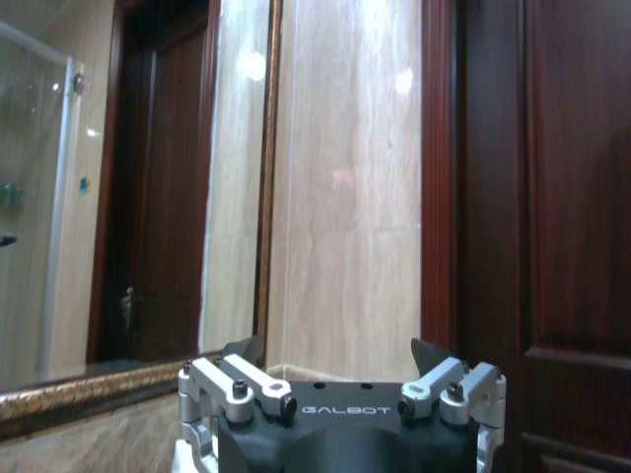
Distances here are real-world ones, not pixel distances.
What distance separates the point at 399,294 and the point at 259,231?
0.357m

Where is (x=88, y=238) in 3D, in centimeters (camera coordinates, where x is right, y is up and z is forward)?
(-109.1, -0.3, 147.2)

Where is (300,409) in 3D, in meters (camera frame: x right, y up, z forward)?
(-0.008, -0.048, 0.119)

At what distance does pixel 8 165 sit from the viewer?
1712mm

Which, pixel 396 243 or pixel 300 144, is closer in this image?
pixel 396 243

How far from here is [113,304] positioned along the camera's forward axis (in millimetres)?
1390

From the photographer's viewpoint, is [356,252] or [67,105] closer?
[356,252]

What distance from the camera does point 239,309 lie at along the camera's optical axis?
962 millimetres

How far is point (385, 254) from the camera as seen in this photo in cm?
74.8

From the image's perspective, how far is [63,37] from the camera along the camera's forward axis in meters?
1.829

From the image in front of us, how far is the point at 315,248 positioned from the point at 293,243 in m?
0.075

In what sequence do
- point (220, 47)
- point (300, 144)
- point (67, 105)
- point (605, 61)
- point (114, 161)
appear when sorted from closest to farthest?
point (605, 61), point (300, 144), point (220, 47), point (114, 161), point (67, 105)

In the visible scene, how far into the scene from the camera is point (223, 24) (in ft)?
3.659

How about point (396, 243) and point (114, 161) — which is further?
point (114, 161)

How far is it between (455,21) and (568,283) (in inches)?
18.96

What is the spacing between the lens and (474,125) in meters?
0.763

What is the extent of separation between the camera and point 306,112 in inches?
35.96

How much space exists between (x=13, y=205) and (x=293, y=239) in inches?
71.92

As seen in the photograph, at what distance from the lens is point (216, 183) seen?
42.20 inches

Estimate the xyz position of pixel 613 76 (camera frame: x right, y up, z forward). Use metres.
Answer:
(0.577, 0.240, 0.634)

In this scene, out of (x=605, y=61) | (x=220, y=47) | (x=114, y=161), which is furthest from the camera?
(x=114, y=161)

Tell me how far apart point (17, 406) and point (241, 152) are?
748 mm

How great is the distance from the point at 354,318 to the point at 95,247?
125.2 cm
